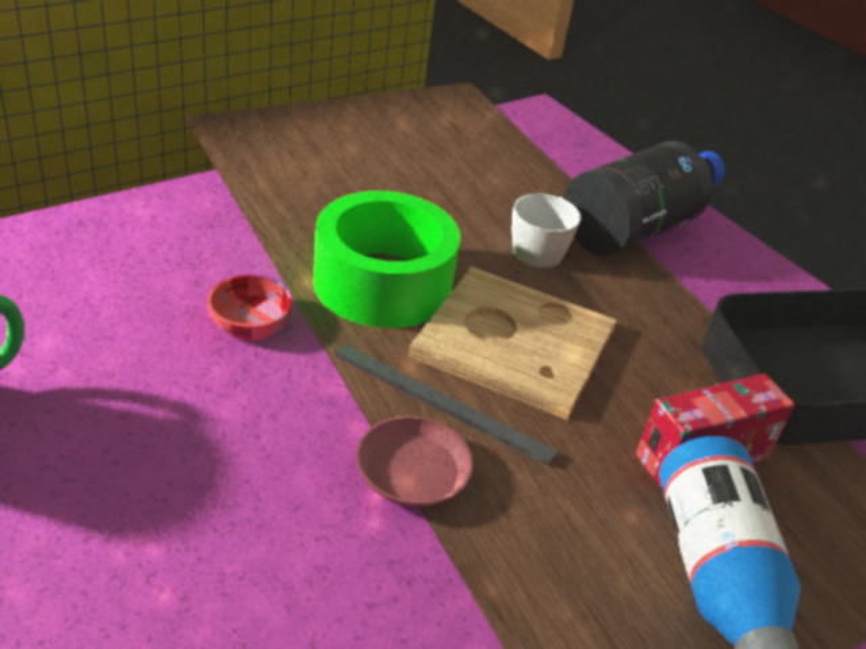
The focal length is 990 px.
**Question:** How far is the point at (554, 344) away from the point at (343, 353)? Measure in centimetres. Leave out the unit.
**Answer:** 14.7

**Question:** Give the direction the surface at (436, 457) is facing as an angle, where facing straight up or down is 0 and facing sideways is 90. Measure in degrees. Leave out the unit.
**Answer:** 0

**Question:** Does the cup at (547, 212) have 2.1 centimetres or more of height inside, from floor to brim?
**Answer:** yep

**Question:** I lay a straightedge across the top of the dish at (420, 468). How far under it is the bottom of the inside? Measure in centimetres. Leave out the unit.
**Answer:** 1.0

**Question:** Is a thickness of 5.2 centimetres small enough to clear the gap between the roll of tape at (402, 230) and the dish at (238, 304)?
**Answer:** nope

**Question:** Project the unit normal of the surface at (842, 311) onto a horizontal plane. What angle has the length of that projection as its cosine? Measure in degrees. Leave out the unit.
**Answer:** 0

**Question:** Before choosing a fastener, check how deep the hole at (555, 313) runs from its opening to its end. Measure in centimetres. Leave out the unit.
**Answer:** 0.4

